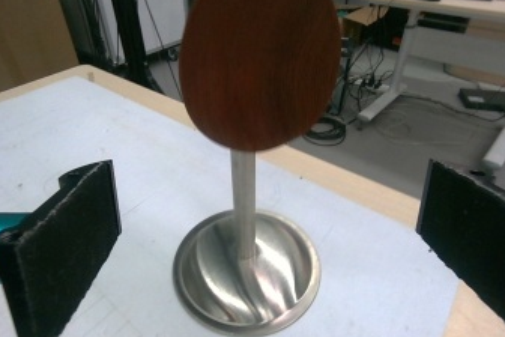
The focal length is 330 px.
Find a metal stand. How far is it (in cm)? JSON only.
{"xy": [247, 270], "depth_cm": 30.5}
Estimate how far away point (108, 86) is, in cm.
72.6
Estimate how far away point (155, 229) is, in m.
0.37
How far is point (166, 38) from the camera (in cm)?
247.8
